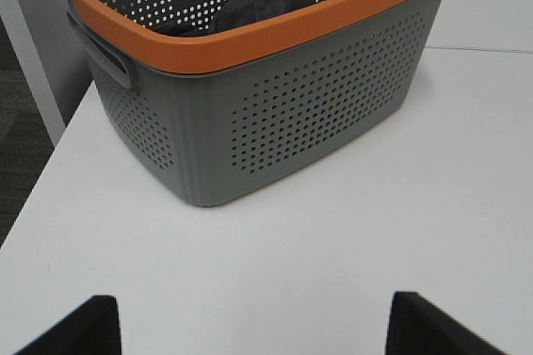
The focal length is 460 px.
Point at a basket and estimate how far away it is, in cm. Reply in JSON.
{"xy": [228, 111], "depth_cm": 38.2}
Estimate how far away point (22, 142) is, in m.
1.595
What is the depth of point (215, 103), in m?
0.368
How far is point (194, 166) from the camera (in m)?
0.421
